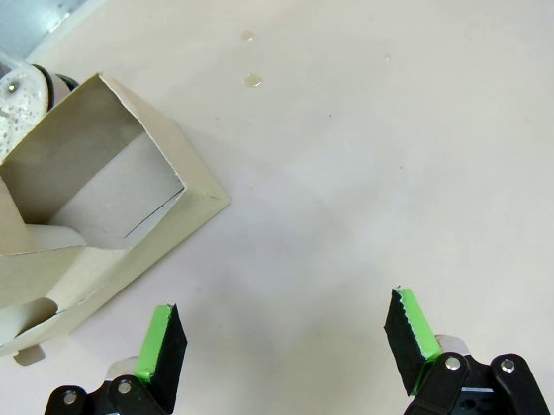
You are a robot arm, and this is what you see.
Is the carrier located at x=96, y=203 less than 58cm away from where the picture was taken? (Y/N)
Y
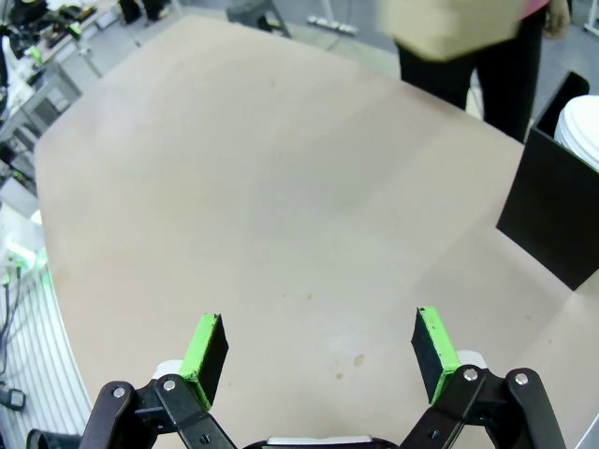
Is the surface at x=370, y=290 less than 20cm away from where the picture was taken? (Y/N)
N
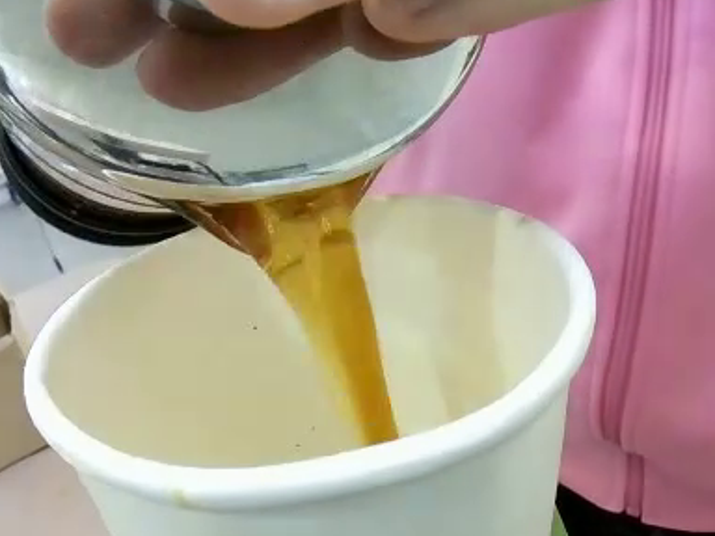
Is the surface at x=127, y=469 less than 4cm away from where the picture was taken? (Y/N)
N
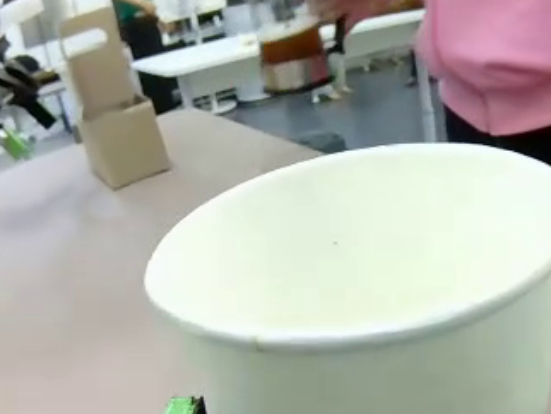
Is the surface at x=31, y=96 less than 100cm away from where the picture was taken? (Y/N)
Y
